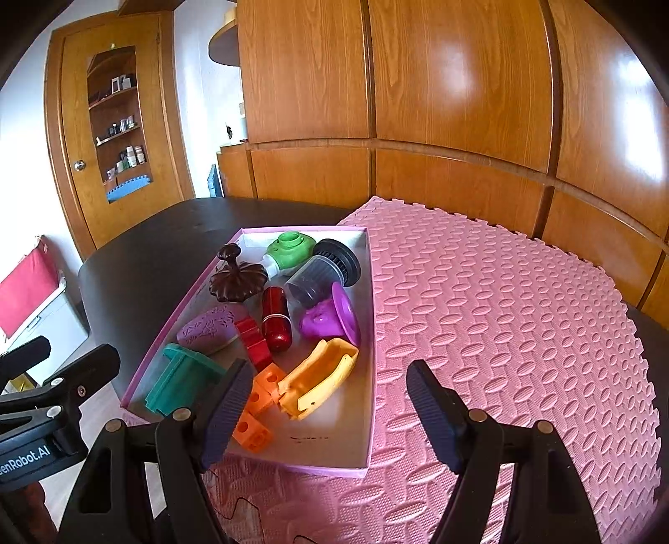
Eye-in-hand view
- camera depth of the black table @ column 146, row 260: 47.0 centimeters
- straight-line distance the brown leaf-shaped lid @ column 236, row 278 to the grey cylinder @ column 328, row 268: 9.4 centimeters
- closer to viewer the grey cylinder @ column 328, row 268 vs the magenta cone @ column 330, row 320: the magenta cone
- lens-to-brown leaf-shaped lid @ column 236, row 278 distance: 24.9 centimeters
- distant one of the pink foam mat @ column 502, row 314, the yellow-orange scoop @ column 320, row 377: the pink foam mat
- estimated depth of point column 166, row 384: 15.3 centimeters
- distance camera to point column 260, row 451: 14.8 centimeters
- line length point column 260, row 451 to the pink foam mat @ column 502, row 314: 27.6 centimeters
